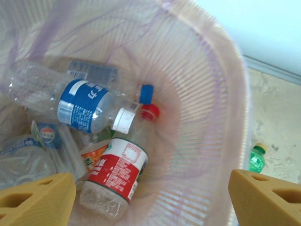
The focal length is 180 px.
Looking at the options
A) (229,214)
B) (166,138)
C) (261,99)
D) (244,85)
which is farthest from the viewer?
(261,99)

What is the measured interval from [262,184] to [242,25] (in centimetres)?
65.3

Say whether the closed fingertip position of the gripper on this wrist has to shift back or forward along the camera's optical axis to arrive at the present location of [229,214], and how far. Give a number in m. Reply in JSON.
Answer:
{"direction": "forward", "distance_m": 0.038}

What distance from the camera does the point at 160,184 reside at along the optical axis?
8.53 inches

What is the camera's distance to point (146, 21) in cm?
18.7

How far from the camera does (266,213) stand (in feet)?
0.215

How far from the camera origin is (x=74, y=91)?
0.715ft

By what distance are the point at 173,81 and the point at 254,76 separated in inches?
20.72

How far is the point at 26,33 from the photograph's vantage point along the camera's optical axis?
205 mm

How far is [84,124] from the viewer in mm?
222

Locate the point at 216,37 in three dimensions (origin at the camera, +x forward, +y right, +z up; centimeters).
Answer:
(17.9, 6.7, 7.3)

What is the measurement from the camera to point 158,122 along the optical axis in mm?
297

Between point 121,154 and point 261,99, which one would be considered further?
point 261,99

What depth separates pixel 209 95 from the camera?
197 mm

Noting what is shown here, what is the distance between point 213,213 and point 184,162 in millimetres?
59

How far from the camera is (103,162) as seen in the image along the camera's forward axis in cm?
22.8

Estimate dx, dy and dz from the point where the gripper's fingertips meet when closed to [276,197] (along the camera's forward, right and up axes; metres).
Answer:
(-0.030, 0.044, 0.004)

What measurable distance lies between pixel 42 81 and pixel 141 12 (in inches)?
5.92

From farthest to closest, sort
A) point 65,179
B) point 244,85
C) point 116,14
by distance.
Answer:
1. point 116,14
2. point 244,85
3. point 65,179

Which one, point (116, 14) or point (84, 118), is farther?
point (84, 118)

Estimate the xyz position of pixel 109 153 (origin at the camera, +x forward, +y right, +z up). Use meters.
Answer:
(0.236, -0.051, -0.054)

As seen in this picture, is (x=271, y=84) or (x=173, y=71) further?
(x=271, y=84)

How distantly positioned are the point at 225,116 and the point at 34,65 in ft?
0.788

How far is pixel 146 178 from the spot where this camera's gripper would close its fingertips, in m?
0.165

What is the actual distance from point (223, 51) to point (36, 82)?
224 millimetres

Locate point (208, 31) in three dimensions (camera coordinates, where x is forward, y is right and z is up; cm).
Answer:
(17.9, 5.8, 7.9)

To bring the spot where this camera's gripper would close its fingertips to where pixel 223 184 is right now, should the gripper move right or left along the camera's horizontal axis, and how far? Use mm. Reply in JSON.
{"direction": "right", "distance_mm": 61}
